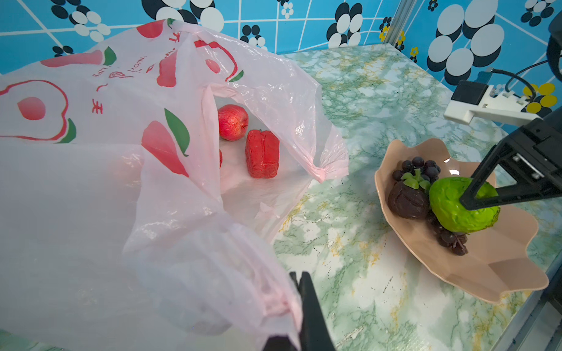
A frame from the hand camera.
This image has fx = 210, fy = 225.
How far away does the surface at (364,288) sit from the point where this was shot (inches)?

Relative to the camera, the surface at (364,288) sits at a depth of 11.1 in.

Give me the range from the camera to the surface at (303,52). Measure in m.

From the viewpoint of this photo, the surface at (303,52) is 0.617 m away.

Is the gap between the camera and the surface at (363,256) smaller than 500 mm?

yes

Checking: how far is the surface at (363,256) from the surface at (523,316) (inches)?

The Euclidean distance from the surface at (363,256) to the surface at (523,316) measures 9.4 in.

